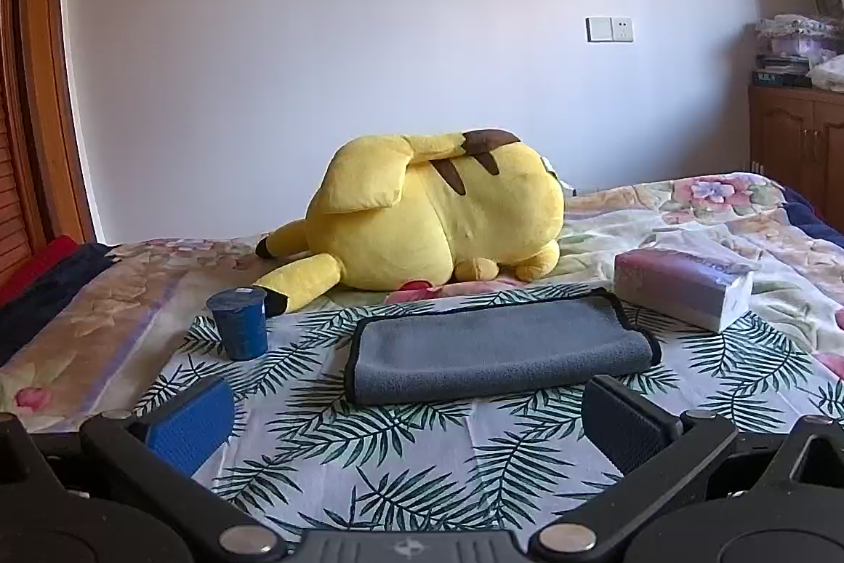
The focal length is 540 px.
Question: Tell me how far into the scene the leaf-print cloth sits, measured from the camera. I need it in cm.
Answer: The depth is 38.0 centimetres.

Question: Can the hand, opened 4 centimetres, get around the small blue cup? Return a boolean.
Answer: False

Question: Which is nearer in depth, the small blue cup or the yellow plush toy?
Answer: The small blue cup is closer.

Question: Give the depth of the towel relative to the camera. I need it in cm.
Answer: Roughly 52.6 centimetres from the viewpoint.

